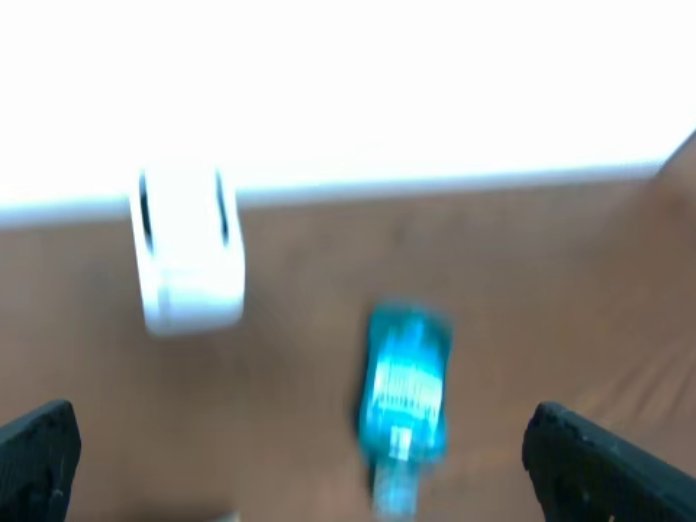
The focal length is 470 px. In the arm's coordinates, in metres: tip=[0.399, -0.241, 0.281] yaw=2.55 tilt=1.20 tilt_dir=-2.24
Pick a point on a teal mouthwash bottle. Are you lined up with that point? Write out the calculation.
Teal mouthwash bottle: at (403, 425)
Going straight down, the gripper lands: below the image
Gap right in the image: about 0.136 m
Gap up in the image: about 0.113 m
Image right, in the arm's axes = (cos(yaw), sin(yaw)) = (cos(2.55), sin(2.55)) = (-0.830, 0.558)
Image up, in the arm's axes = (-sin(yaw), cos(yaw)) = (-0.558, -0.830)
Move = gap right * image right + gap up * image up = 0.136 * (-0.830, 0.558) + 0.113 * (-0.558, -0.830) = (-0.176, -0.018) m
Target = tip + move = (0.399, -0.241) + (-0.176, -0.018) = (0.223, -0.259) m
Length of the move = sqrt((-0.176)^2 + (-0.018)^2) = 0.177 m
Lined up (within 0.02 m)? 0.177 >= 0.02, so no
